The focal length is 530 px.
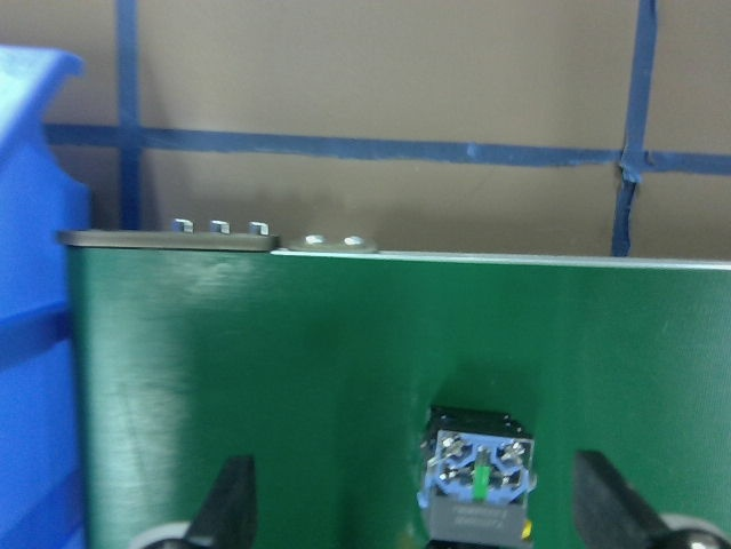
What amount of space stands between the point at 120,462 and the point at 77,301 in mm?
63

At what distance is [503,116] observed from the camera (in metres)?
0.262

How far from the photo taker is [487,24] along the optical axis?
0.841 ft

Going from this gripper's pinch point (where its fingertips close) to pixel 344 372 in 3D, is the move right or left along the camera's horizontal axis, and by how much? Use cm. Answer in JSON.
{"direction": "left", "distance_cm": 2.2}

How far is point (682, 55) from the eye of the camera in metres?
0.260

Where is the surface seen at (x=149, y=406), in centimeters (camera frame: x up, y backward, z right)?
(-4.9, -19.9, -8.3)

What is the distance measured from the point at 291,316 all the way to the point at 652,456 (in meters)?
0.151

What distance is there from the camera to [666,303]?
7.93 inches

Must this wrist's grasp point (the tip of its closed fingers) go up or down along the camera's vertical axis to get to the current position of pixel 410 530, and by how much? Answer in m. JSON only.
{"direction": "down", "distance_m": 0.041}

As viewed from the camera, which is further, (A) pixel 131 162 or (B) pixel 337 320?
(A) pixel 131 162

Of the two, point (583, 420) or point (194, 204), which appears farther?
point (194, 204)

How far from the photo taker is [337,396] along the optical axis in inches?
7.91

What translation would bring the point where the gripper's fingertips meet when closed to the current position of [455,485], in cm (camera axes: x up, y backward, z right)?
(-1.7, -2.8, 1.8)

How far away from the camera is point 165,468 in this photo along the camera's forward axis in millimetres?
202

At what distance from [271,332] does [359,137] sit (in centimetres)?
11.5

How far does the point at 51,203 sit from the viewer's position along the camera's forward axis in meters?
0.222

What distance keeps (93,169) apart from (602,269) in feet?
0.779

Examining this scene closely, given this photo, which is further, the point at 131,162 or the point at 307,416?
the point at 131,162

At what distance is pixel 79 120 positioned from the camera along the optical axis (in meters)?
0.258

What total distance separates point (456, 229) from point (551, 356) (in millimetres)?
89

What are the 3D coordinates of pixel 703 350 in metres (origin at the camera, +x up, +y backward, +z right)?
(-0.029, -0.205, 0.129)

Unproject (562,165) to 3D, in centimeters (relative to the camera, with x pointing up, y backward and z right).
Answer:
(5.6, -26.5, 9.7)

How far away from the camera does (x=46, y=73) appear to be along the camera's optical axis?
19.9 centimetres

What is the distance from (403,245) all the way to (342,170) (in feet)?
0.159

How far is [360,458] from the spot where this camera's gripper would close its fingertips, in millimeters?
47
